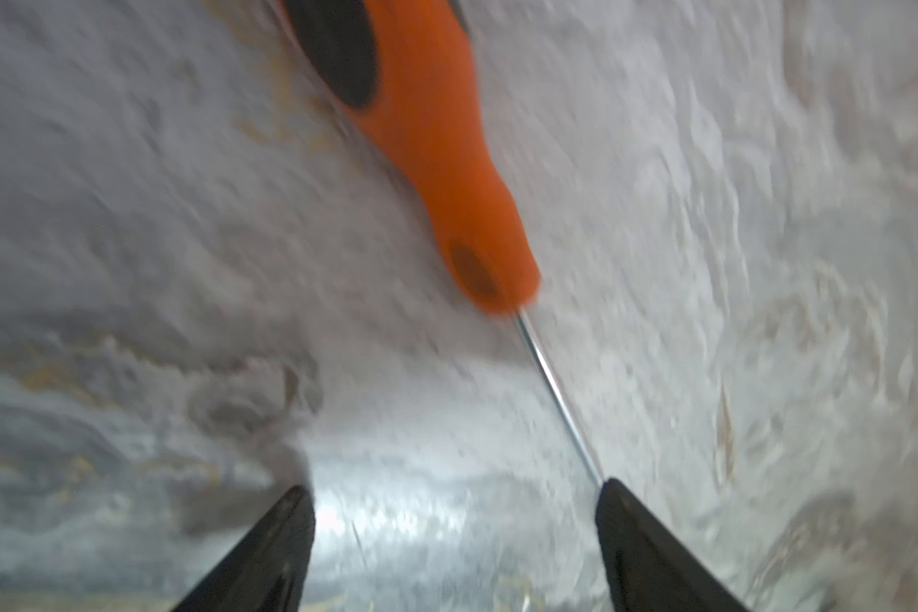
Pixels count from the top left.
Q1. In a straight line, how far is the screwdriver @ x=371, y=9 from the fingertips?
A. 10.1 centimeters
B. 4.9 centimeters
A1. A

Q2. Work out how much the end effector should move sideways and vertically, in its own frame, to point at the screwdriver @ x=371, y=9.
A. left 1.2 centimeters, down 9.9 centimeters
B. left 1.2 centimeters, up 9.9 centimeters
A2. B

